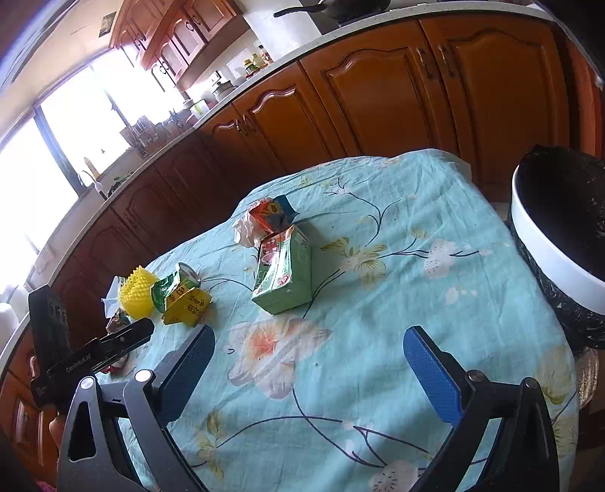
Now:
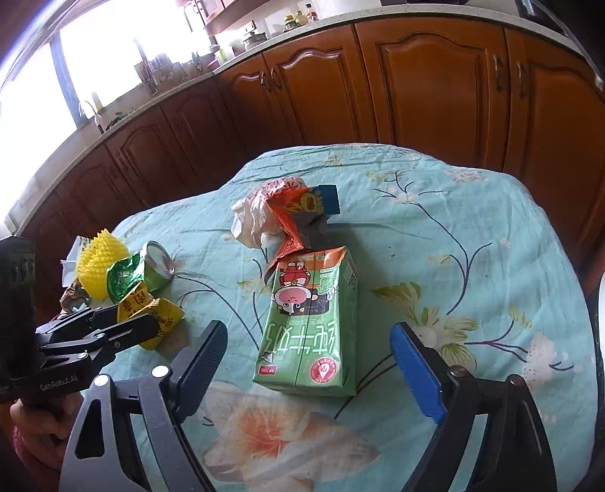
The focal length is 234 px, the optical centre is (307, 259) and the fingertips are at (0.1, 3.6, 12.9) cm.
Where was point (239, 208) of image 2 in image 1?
[236, 225]
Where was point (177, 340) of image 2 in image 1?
[208, 315]
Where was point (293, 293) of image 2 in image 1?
[270, 255]
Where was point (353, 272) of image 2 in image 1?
[304, 239]
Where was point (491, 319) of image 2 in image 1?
[398, 241]
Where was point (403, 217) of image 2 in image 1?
[340, 203]
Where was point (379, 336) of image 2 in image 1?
[324, 268]
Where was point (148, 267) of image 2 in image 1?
[182, 276]
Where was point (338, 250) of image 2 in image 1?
[291, 227]
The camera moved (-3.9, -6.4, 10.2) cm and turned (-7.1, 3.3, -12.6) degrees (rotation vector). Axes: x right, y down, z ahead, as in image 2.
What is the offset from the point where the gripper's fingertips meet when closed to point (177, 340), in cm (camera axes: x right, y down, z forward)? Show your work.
Match in image 1: (208, 315)
Lens distortion: too large to triangulate
Estimated depth: about 17.1 cm
Right of the camera: about -11.3 cm
Down from the camera: about 6.9 cm
From the fingertips = (right, down, depth) - fingertips = (-11.3, 6.9, 17.1) - (0.1, 3.6, 12.9) = (-11.4, 3.3, 4.2) cm
Between the fingers? no
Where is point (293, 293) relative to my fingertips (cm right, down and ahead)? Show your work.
Match in image 1: (270, 255)
Lens distortion: small
With the camera's turn undone = (270, 255) rotated by (7.1, -3.3, 12.6) degrees = (261, 216)
Shift in y = 216 - 293 = -77 px
Pixels from centre = 216 - 259 = -43 px
Depth = (focal length * move down - pixels from centre * move ahead) / shift = (234 * (-6.4) - (-43) * 10.2) / (-77) = (-1497.6 - (-438.6)) / (-77) = -1059 / (-77) = 13.8 cm
Right of the camera = (x - centre x) * depth / focal length = (293 - 307) * 13.8 / 234 = -0.8 cm
Down from the camera = (y - centre y) * depth / focal length = (293 - 259) * 13.8 / 234 = 2.0 cm
From the fingertips = (right, down, depth) - fingertips = (-0.8, 2.0, 13.8) - (0.1, 3.6, 12.9) = (-0.9, -1.6, 0.9) cm
Between the fingers? maybe
